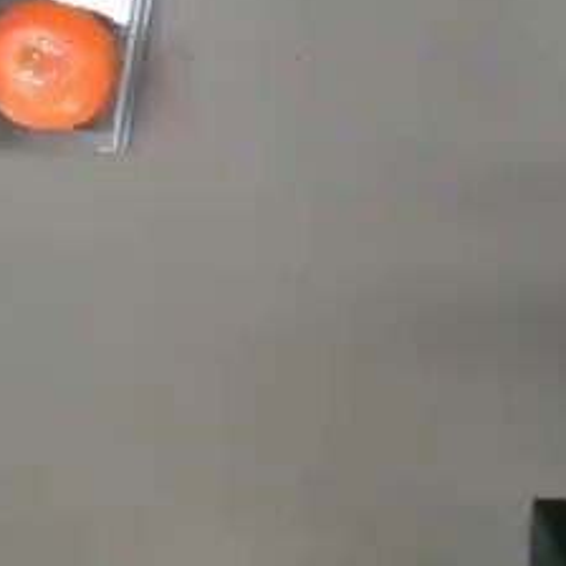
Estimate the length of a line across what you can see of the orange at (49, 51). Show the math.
Actual size ≈ 7.1 cm
Endpoints: (49, 1), (49, 127)
Apparent size = 127 - 1 = 126 px
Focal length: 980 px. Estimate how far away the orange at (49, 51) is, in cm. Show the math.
Distance from the camera = focal length × actual size / apparent size = 980 × 7.1 / 126 = 55.2 cm
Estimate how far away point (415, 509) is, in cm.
65.7
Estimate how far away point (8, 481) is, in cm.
66.4
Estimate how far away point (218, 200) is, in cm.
63.4
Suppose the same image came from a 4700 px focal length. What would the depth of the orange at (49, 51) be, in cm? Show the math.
Distance from the camera = focal length × actual size / apparent size = 4700 × 7.1 / 126 = 264.8 cm
